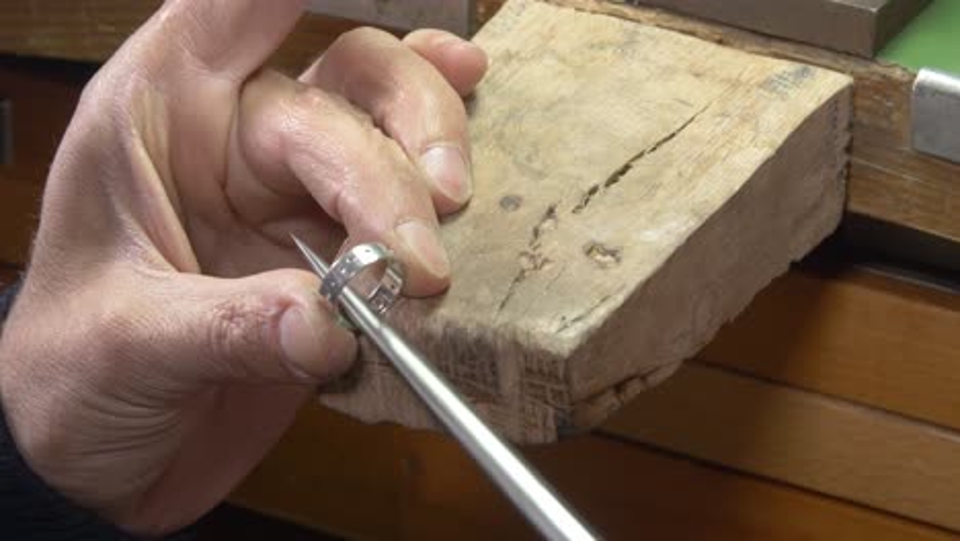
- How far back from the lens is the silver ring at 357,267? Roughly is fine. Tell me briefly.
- 71 centimetres, roughly.
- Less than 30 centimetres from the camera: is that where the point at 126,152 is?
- nope
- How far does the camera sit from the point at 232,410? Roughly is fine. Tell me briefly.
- Close to 92 centimetres.
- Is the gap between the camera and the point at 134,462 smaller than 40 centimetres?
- nope
